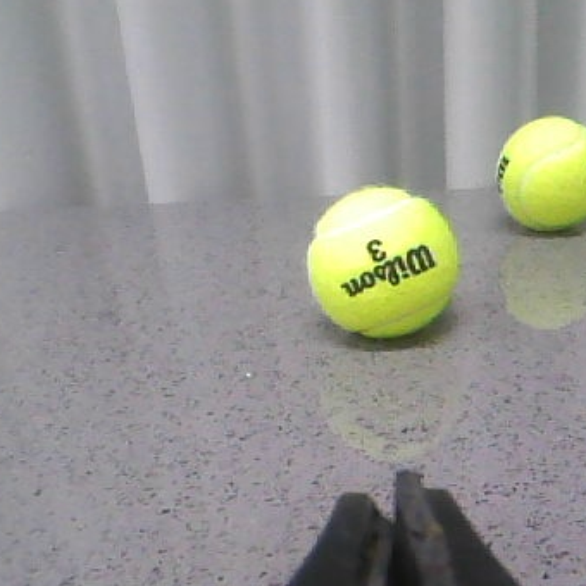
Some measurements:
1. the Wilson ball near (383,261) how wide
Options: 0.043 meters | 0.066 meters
0.066 meters
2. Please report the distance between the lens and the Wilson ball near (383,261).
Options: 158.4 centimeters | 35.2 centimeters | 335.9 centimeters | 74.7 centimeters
35.2 centimeters
